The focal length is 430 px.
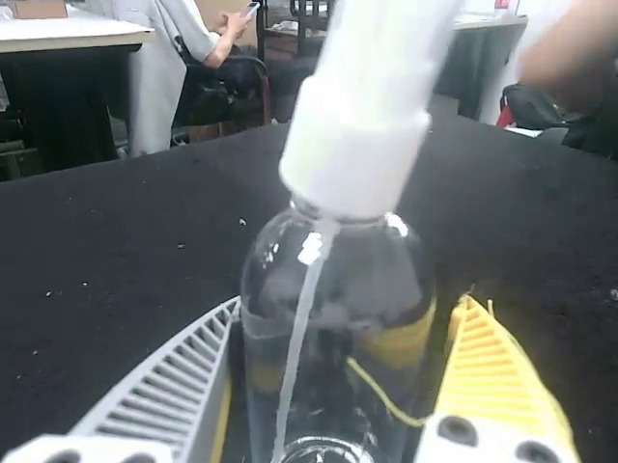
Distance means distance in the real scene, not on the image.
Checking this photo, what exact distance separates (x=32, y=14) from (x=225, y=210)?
61.92 inches

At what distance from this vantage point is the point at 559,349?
195 millimetres

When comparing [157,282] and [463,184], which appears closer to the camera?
[157,282]

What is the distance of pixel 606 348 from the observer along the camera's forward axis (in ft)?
0.634

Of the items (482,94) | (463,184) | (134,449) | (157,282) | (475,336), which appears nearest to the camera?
(134,449)

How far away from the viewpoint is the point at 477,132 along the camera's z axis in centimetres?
50.0

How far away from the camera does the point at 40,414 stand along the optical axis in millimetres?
175

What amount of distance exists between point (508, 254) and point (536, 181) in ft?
0.429

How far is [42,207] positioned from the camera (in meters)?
0.353

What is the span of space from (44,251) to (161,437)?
258 millimetres

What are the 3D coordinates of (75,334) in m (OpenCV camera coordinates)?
(-0.115, 0.051, 0.217)

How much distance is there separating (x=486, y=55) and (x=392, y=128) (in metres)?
2.679

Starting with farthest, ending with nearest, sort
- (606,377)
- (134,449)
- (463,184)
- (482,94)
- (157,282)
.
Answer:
(482,94) > (463,184) > (157,282) > (606,377) > (134,449)

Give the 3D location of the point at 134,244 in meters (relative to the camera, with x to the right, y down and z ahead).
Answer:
(-0.116, 0.009, 0.294)

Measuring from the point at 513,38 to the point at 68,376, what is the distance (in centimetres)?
270.1

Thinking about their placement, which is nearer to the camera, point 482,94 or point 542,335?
point 542,335

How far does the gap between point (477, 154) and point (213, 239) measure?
0.279m

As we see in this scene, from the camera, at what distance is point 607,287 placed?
232 millimetres

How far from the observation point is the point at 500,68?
95.15 inches

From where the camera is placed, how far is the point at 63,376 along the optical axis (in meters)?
0.192

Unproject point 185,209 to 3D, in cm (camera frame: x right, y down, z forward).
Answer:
(-9.4, -1.6, 34.0)

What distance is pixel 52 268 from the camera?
10.67 inches

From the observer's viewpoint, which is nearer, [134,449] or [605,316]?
[134,449]
